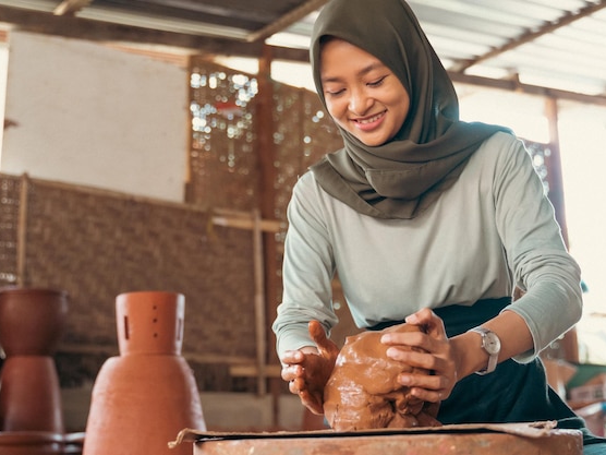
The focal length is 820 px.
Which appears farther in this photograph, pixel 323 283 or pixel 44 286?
pixel 44 286

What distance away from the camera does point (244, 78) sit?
5.82 m

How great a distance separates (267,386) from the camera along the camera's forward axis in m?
5.63

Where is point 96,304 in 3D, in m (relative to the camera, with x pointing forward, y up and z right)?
(5.02, -0.47, -1.26)

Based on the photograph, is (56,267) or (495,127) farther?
(56,267)

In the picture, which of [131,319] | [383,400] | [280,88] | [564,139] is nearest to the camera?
[383,400]

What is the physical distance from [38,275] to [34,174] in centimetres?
62

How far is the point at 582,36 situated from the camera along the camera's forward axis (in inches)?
234

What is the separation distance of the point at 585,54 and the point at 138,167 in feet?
11.6

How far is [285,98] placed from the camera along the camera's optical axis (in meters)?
5.96

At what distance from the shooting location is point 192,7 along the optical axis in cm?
534

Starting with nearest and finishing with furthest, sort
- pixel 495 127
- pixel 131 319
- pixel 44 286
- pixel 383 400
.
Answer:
1. pixel 383 400
2. pixel 495 127
3. pixel 131 319
4. pixel 44 286

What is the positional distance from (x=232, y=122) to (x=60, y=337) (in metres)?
2.08

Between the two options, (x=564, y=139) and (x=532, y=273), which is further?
(x=564, y=139)

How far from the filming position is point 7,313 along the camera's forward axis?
4.24 m

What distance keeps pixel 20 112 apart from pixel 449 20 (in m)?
2.92

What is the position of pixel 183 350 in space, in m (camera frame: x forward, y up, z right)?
(5.32, -0.80, -0.77)

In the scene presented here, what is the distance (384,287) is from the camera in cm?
183

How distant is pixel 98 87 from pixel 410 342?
4.35 m

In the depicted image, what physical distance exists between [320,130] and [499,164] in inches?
169

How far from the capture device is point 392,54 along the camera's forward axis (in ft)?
5.78

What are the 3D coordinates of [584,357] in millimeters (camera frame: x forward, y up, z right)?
(7615, -1213, 2635)

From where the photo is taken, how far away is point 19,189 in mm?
4859
